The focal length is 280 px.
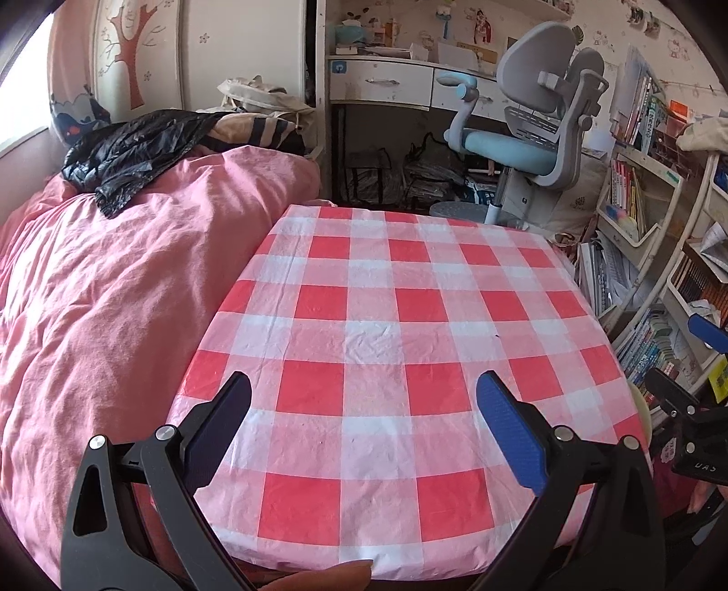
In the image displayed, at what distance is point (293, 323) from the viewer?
294 mm

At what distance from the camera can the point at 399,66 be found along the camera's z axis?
83.4 cm

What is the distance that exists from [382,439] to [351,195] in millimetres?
1384

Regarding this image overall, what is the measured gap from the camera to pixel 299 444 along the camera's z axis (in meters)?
0.198

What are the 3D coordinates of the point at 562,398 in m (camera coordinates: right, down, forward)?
(0.210, 0.108, 0.226)

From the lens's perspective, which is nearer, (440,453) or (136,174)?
(440,453)

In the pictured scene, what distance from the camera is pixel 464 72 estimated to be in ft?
2.712

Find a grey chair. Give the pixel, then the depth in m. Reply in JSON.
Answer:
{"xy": [542, 132], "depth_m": 0.583}

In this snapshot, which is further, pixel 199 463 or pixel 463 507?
pixel 463 507

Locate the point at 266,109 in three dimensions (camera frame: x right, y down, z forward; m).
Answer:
(-0.339, -0.662, 0.796)

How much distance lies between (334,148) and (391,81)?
43.9cm

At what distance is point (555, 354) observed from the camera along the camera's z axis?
10.61 inches

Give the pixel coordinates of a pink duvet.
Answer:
(105, 282)

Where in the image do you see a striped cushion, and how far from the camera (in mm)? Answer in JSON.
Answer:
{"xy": [255, 130], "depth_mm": 609}

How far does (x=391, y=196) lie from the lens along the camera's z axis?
1.447 m

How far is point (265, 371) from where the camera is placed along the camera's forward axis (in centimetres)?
24.6

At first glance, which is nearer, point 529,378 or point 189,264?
point 529,378

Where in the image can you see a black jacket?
[132,150]

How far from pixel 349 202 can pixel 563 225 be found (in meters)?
1.056

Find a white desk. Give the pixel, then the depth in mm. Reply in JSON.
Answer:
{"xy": [382, 84], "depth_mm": 894}

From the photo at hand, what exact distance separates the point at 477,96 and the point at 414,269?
0.611m

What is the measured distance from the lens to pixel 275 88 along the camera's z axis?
0.751 meters
